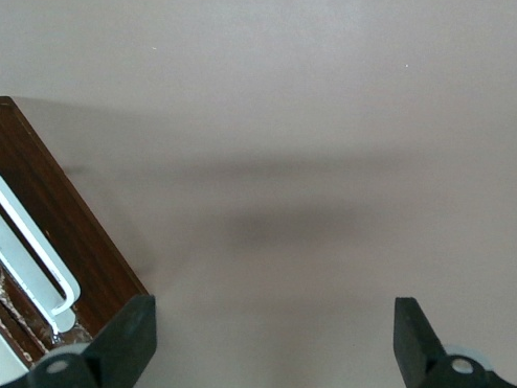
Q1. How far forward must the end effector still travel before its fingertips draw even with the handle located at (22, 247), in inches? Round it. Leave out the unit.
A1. 10

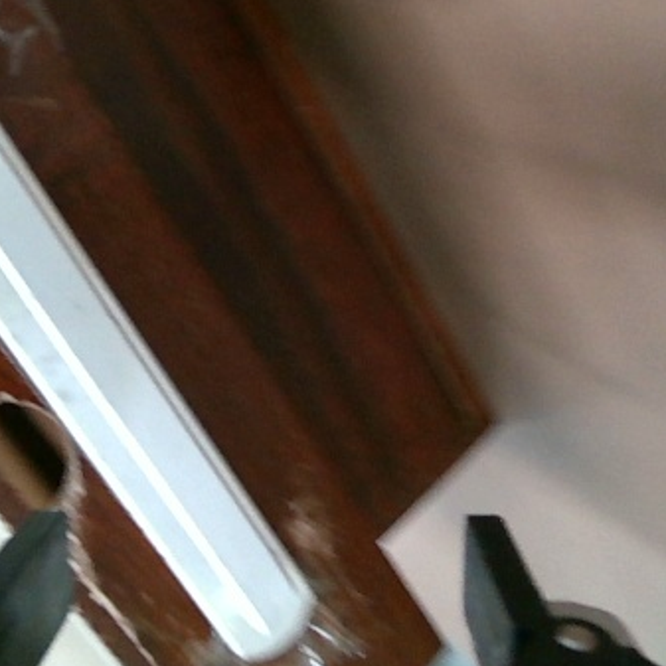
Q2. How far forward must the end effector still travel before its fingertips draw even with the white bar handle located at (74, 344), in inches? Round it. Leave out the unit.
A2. 2

